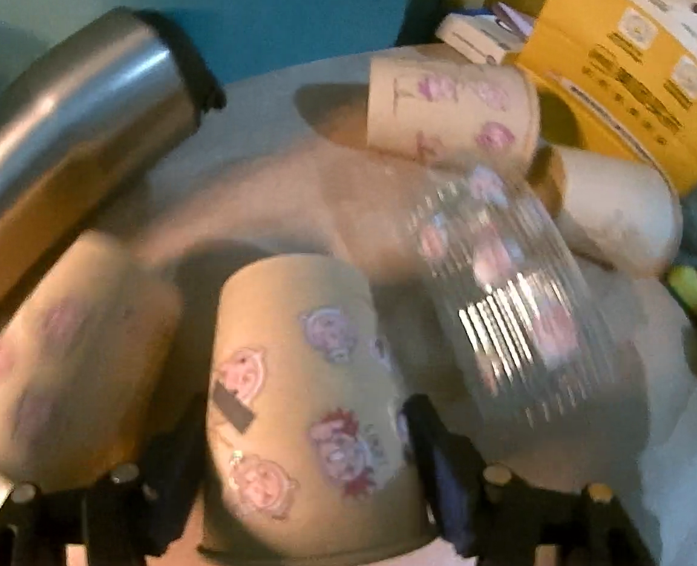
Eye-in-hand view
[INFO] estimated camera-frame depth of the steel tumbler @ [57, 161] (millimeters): 101
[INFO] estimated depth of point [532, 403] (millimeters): 107
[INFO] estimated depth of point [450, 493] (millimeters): 73
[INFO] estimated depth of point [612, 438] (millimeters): 151
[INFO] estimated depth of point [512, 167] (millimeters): 160
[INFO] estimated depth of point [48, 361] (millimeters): 75
